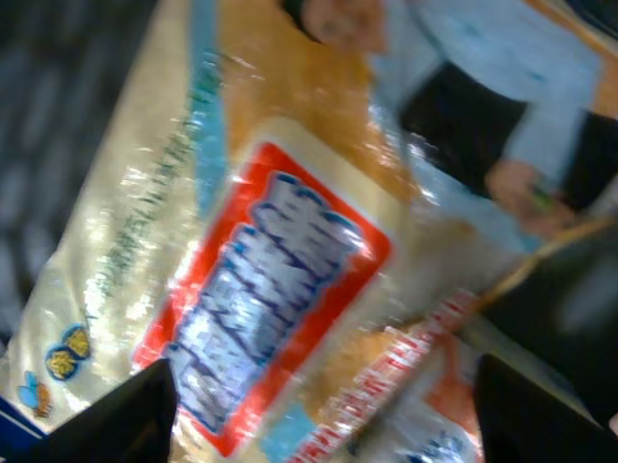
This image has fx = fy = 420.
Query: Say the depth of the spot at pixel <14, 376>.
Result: 154 millimeters
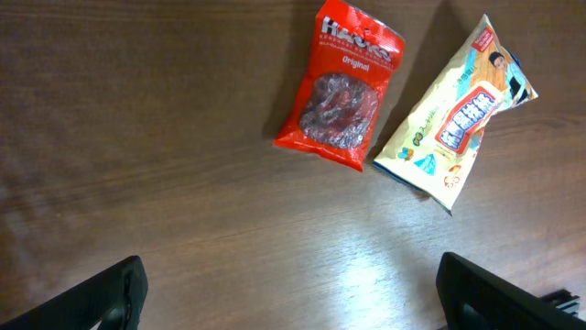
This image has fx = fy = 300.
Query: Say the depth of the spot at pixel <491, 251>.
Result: 480 millimeters
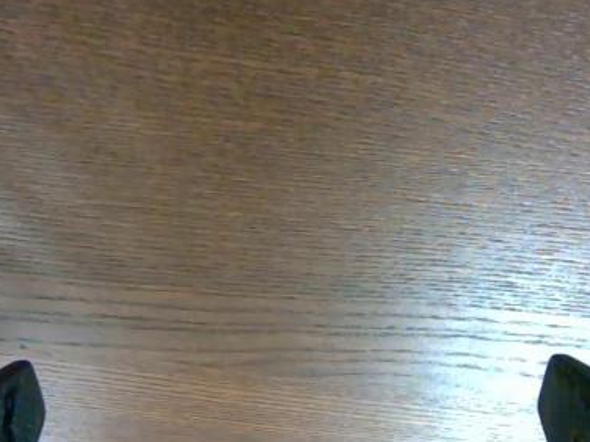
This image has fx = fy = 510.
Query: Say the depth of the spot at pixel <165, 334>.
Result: 193 millimeters
